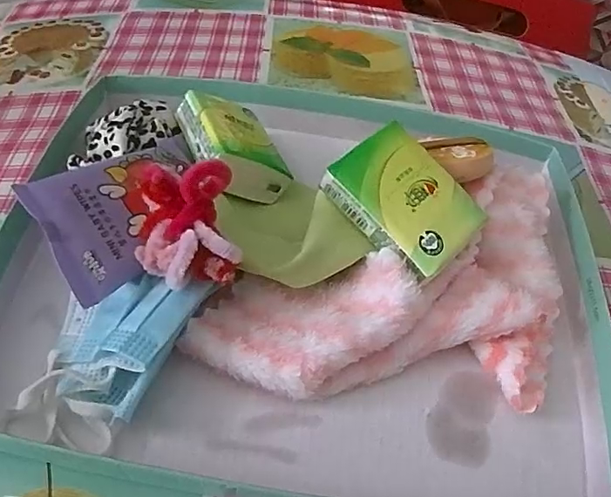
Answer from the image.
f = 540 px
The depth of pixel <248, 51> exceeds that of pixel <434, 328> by 17.6 centimetres.
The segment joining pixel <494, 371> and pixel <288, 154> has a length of 17.0 centimetres.
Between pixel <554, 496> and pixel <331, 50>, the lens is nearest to pixel <554, 496>.
